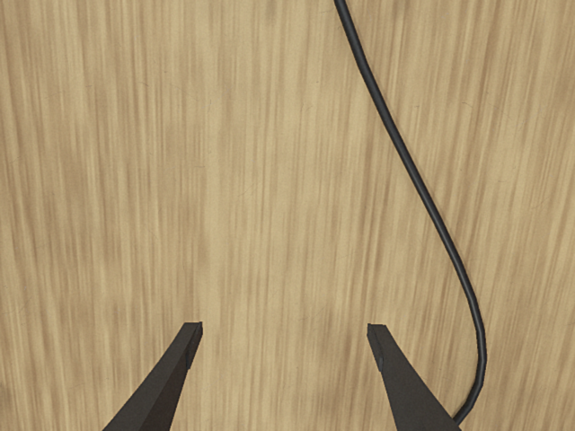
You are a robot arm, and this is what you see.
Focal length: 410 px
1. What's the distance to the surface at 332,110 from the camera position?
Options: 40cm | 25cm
25cm
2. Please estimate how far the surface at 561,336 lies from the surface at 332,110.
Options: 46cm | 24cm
24cm
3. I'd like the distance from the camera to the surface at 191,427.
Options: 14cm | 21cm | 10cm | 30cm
30cm
